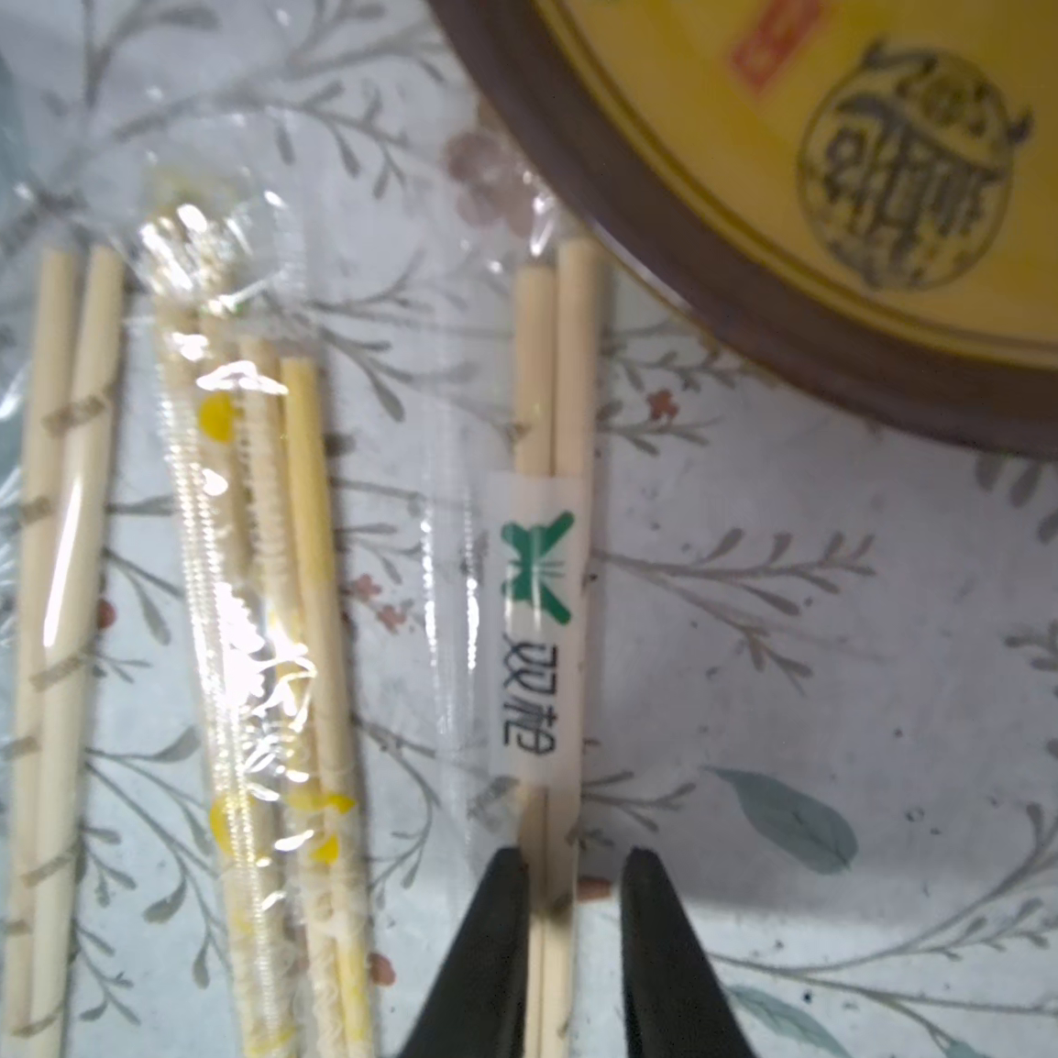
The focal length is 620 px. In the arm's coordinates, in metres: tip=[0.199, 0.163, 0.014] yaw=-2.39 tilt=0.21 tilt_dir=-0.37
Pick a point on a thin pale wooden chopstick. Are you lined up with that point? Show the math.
Thin pale wooden chopstick: at (71, 605)
Spot straight below the gripper: (581, 866)
Offset right in the image ≈ -0.078 m
Offset up in the image ≈ 0.039 m
Image right, in the arm's axes = (cos(yaw), sin(yaw)) = (cos(-2.39), sin(-2.39)) = (-0.731, -0.683)
Image up, in the arm's axes = (-sin(yaw), cos(yaw)) = (0.683, -0.731)
Move = offset right × image right + offset up × image up = -0.078 × (-0.731, -0.683) + 0.039 × (0.683, -0.731) = (0.084, 0.025) m
Target = tip + move = (0.199, 0.163) + (0.084, 0.025) = (0.283, 0.188) m
Distance to move = √(0.084² + 0.025²) = 0.088 m
Lined up (within 0.02 m)? 0.088 ≥ 0.02, so no
